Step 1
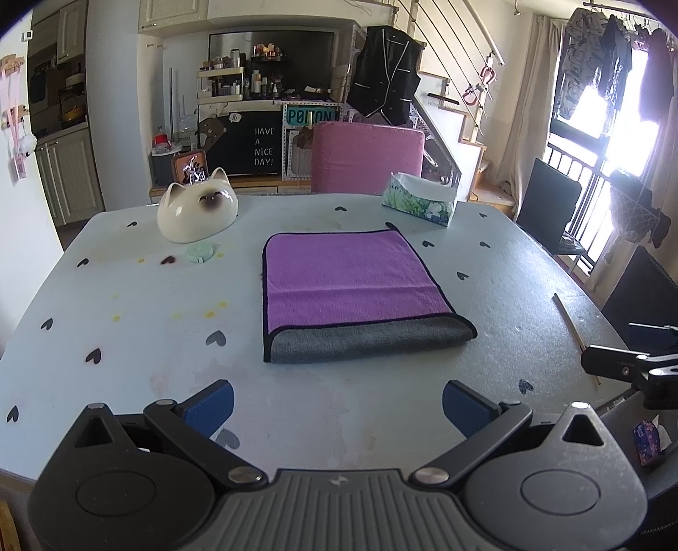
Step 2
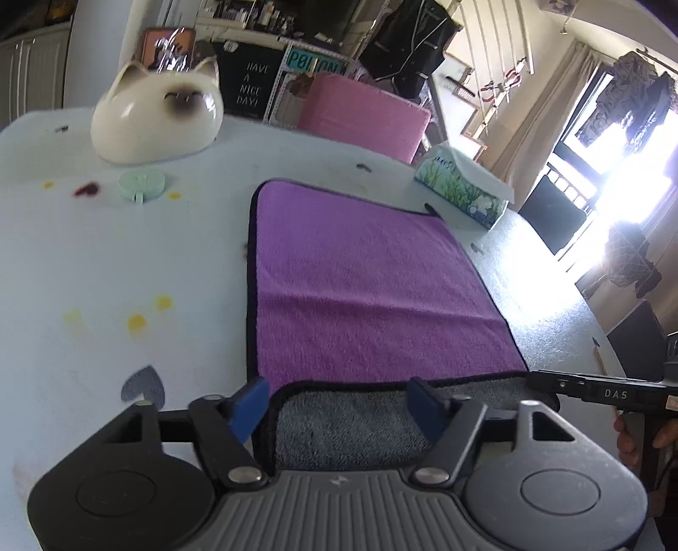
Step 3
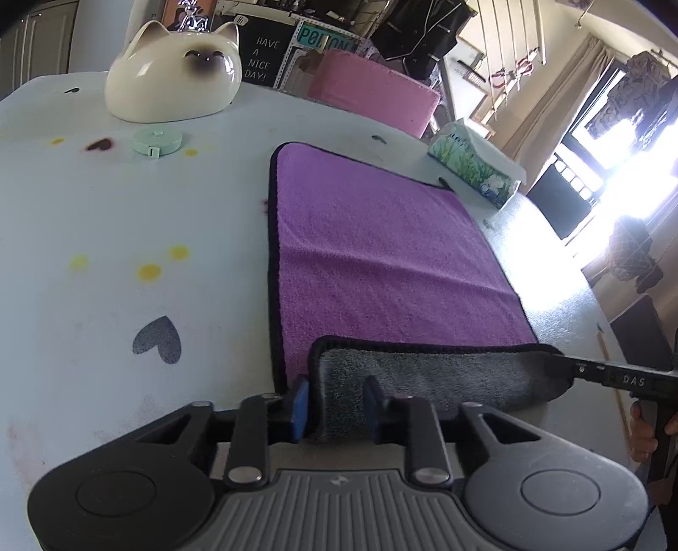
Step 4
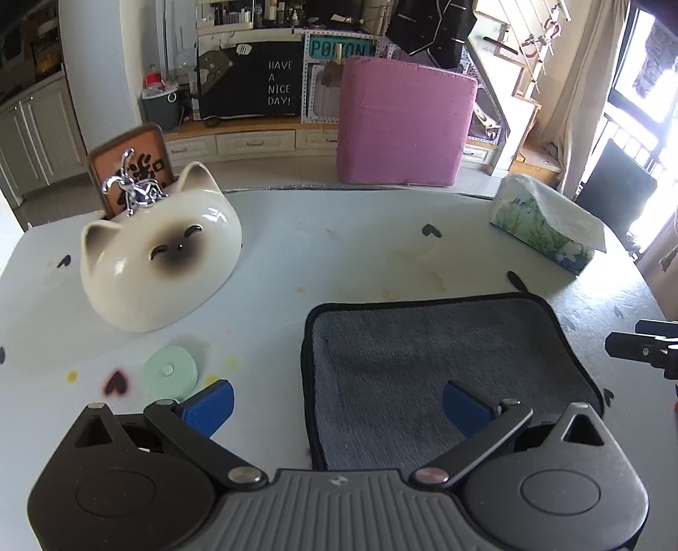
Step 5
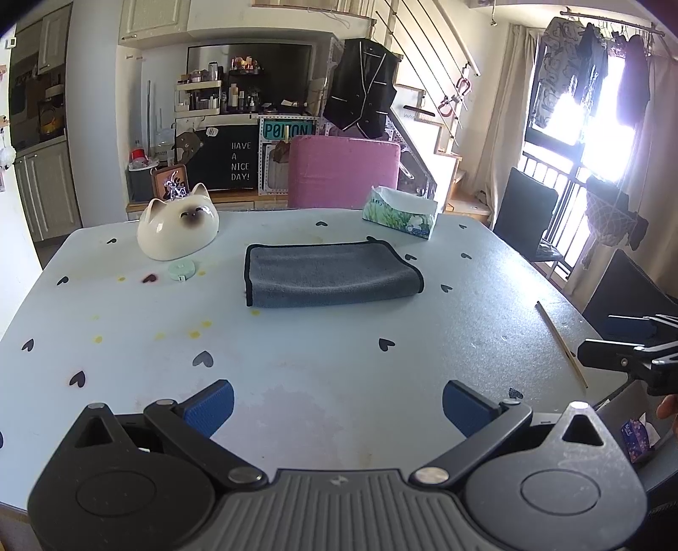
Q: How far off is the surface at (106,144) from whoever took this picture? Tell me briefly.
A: 1486 millimeters, roughly.
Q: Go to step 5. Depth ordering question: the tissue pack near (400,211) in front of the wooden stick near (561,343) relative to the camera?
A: no
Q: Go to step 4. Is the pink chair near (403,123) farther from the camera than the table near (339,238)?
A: yes
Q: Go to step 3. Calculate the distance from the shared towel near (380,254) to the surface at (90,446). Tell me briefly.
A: Around 247 millimeters, point to point.
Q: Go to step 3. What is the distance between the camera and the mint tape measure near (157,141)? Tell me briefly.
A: Depth: 225 millimeters.
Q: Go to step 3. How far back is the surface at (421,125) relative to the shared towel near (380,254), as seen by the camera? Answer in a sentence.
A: The surface at (421,125) sits 1400 millimeters further back.
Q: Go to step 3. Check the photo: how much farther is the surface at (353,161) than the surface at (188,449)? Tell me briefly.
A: Roughly 289 millimeters farther from the camera.
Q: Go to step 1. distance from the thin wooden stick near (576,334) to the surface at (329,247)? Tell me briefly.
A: 499 millimeters or so.
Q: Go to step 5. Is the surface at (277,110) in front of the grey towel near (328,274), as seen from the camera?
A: no
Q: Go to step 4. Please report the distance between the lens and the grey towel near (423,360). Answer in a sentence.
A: It's about 272 millimeters away.
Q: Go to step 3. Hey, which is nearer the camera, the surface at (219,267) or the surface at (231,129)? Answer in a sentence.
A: The surface at (219,267) is closer.
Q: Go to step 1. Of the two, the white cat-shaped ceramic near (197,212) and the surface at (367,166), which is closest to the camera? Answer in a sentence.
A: The white cat-shaped ceramic near (197,212) sits closer.
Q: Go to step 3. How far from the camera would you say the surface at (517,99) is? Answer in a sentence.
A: That's 2019 millimeters.
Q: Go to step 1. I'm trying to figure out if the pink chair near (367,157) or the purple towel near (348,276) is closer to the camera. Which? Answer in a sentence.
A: It looks like the purple towel is nearer.
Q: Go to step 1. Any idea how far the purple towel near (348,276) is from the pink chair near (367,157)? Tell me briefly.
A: Looks like 1615 millimeters.
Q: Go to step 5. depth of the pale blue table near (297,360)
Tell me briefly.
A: Roughly 401 millimeters.
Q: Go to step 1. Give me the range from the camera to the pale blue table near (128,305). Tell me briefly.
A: 420 millimeters, roughly.
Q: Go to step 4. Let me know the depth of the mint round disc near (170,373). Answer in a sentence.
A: It's roughly 241 millimeters from the lens.
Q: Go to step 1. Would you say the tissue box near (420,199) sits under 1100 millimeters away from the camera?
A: yes
